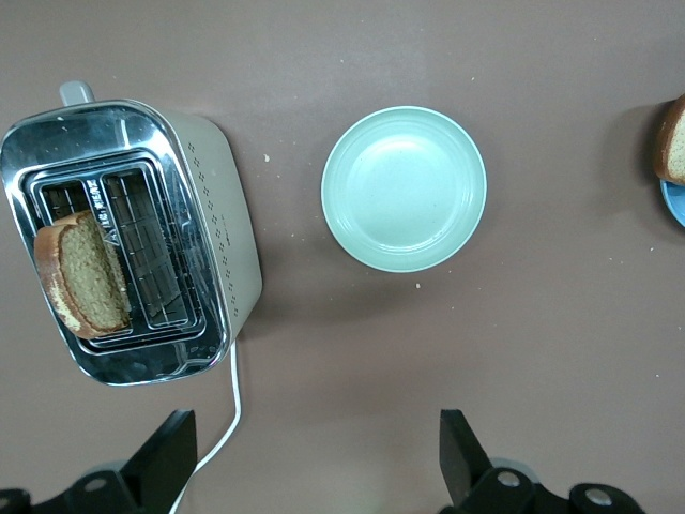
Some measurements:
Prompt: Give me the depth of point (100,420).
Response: I'd say 60.4 centimeters.

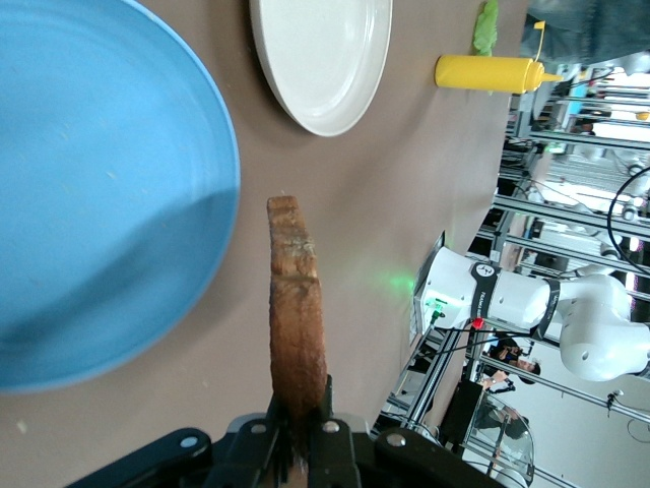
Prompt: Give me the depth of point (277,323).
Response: I'd say 13.4 centimeters.

